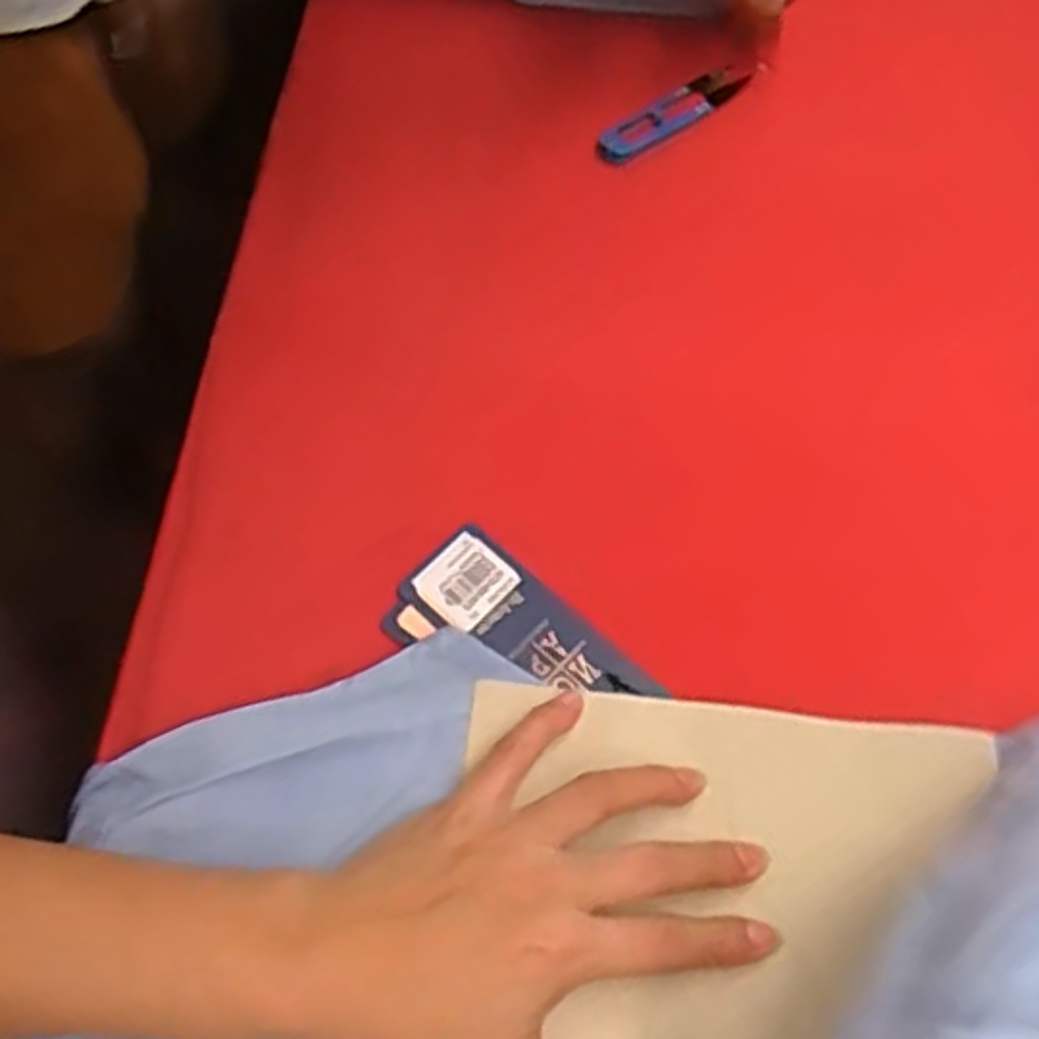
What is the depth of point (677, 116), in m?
0.578
